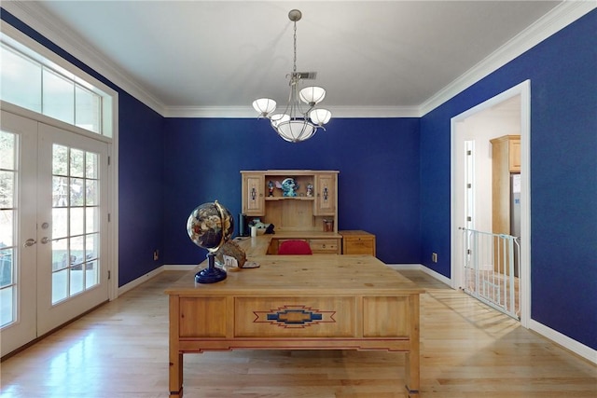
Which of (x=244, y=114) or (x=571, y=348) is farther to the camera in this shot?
(x=244, y=114)

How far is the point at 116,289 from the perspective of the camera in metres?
3.44

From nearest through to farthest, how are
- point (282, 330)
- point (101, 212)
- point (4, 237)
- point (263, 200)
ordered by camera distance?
1. point (282, 330)
2. point (4, 237)
3. point (101, 212)
4. point (263, 200)

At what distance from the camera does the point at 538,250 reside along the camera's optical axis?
2.51 meters

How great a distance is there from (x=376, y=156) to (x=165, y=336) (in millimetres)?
3966

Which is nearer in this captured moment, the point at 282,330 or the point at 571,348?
the point at 282,330

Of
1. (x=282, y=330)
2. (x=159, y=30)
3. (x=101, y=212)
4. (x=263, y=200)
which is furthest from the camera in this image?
(x=263, y=200)

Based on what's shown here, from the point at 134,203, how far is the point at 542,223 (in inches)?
185

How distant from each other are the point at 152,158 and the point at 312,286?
3857 millimetres

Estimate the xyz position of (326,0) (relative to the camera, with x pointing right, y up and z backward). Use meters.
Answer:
(0.22, 1.56, -2.18)

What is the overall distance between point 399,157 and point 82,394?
4.79 metres

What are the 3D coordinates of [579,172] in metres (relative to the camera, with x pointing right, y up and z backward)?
(2.19, 0.20, -2.16)

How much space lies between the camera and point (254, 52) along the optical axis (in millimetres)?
2934

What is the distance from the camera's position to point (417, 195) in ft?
15.8

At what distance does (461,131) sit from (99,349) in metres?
4.68

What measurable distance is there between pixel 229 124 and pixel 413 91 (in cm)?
296

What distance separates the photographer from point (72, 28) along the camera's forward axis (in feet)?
8.32

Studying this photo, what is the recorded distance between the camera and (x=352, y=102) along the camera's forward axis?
453cm

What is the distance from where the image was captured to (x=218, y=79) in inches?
142

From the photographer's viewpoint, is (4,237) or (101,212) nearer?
(4,237)

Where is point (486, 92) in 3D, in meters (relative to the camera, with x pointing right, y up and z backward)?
(2.16, 1.22, -3.19)

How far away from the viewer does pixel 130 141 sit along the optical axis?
12.4 ft

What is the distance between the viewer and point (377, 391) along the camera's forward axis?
1.79 meters
